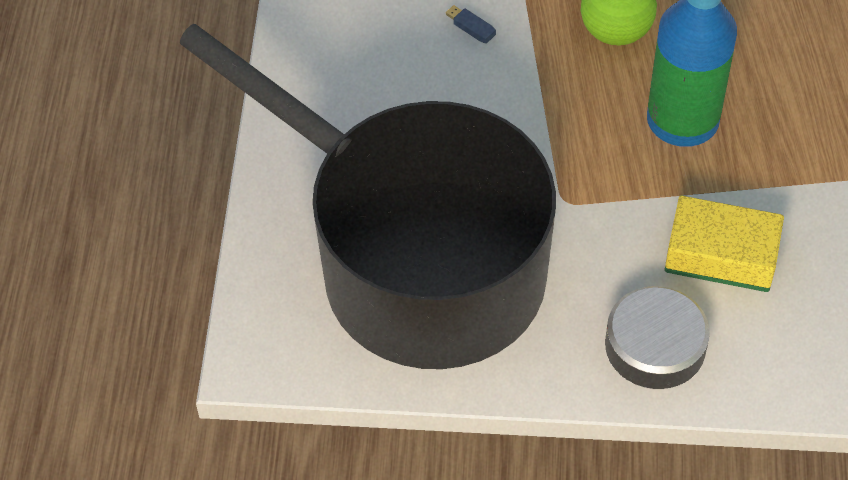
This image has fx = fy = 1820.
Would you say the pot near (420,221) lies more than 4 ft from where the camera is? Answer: Yes
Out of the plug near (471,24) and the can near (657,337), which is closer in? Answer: The can
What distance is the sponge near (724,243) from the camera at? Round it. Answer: Approximately 5 ft
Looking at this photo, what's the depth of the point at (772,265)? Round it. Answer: Approximately 5 ft
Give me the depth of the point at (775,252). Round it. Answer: Approximately 5 ft
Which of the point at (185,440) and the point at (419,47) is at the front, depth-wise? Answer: The point at (419,47)
